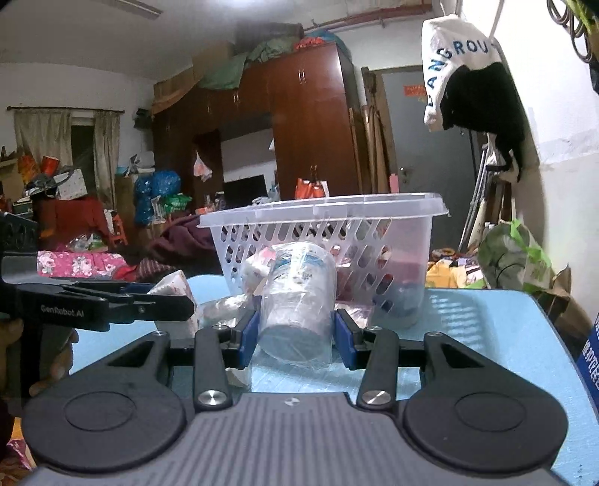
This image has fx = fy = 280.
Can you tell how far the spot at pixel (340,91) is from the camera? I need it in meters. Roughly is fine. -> 2.25 meters.
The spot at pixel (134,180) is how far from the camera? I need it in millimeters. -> 3201 millimeters.
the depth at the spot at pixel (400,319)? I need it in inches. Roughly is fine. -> 10 inches.
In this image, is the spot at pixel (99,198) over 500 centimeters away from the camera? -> Nope.
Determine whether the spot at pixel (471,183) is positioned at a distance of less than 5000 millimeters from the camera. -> Yep.
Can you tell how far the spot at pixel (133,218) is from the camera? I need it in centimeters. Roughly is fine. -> 323 centimeters.
